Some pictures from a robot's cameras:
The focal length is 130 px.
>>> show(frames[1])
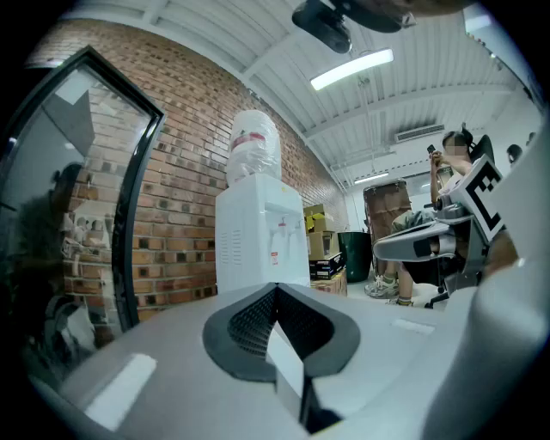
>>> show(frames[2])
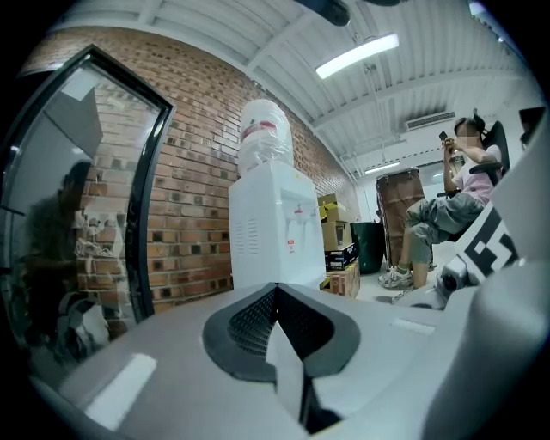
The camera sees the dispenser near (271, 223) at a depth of 14.3 in.
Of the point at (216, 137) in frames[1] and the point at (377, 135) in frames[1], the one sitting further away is the point at (377, 135) in frames[1].
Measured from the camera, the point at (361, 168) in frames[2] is 157.4 in away.
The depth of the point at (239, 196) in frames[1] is 17.2 in.
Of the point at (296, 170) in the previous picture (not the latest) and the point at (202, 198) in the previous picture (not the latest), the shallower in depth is the point at (202, 198) in the previous picture (not the latest).
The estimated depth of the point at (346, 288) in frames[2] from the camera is 29.1 in.
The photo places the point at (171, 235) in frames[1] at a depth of 19.5 in.
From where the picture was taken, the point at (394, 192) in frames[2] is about 36.6 in away.
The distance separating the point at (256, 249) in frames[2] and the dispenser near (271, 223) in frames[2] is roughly 4.1 in.
